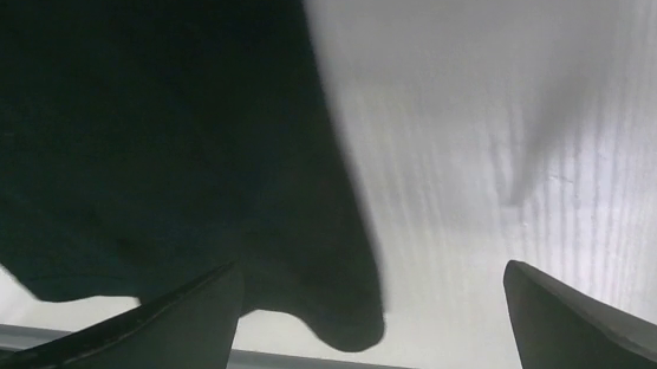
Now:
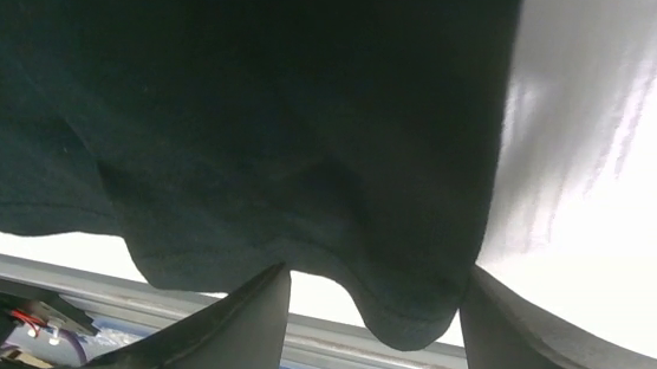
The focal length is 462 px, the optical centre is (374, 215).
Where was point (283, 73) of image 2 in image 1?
[222, 168]
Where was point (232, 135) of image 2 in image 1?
[199, 208]
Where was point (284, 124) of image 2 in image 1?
[229, 198]
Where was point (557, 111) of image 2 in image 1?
[383, 176]
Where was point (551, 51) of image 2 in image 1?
[365, 144]
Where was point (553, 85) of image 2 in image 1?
[375, 162]
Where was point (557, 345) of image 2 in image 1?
on the gripper
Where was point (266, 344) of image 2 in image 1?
on the gripper
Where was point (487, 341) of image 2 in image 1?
on the gripper
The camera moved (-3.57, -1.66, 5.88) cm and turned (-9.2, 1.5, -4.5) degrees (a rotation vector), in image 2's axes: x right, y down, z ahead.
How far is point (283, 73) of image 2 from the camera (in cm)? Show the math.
In image 1: (222, 168)
Lens distortion: small
With the camera's turn undone = (222, 168) rotated by (9.2, -1.5, 4.5) degrees = (211, 77)
Disparity in x = 211 - 283 = -72 px
Pixels from centre = 211 - 374 = -163 px
Depth = (focal length · move right - pixels from centre · move ahead) / disparity = (462 · (-3.57) - (-163) · 5.88) / (-72) = (-1649.34 - (-958.44)) / (-72) = -690.9 / (-72) = 9.6 cm
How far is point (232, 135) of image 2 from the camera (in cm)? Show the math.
In image 1: (199, 208)
Lens distortion: small
With the camera's turn undone = (199, 208) rotated by (9.2, -1.5, 4.5) degrees = (186, 118)
Disparity in x = 186 - 232 = -46 px
Pixels from centre = 186 - 374 = -188 px
Depth = (focal length · move right - pixels from centre · move ahead) / disparity = (462 · (-3.57) - (-188) · 5.88) / (-46) = (-1649.34 - (-1105.44)) / (-46) = -543.9 / (-46) = 11.8 cm
